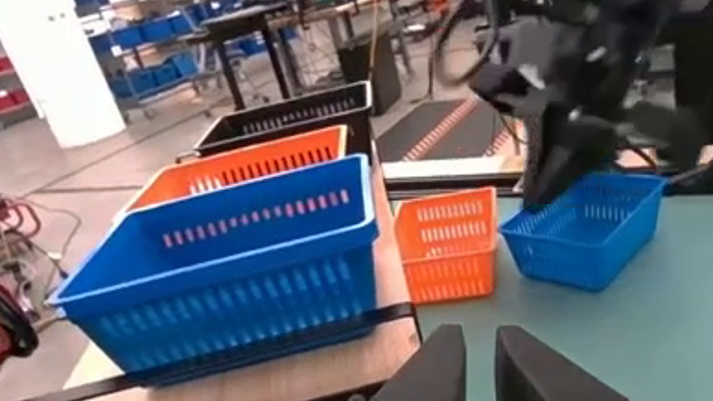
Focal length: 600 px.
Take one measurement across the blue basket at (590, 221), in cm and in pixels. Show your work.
Real size ≈ 15.2 cm
Opposite edges: (522, 271), (660, 197)
Size in the image = sqrt((660 - 522)^2 + (271 - 197)^2) = 157 px
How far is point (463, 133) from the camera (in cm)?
352.6
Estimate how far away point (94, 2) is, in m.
4.331
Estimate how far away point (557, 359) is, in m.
0.089
